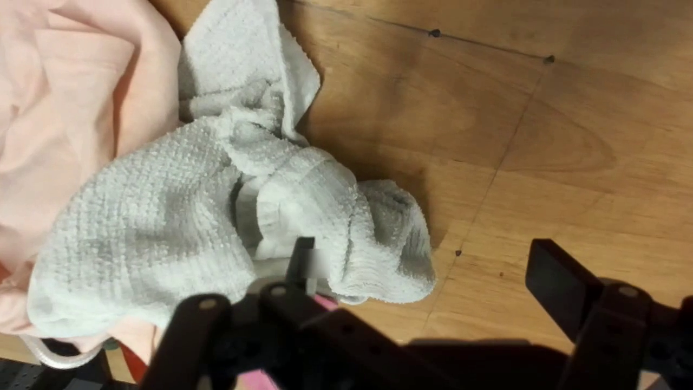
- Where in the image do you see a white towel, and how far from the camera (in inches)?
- column 146, row 227, 8.0 inches
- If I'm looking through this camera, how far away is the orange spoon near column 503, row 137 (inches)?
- can't see any orange spoon
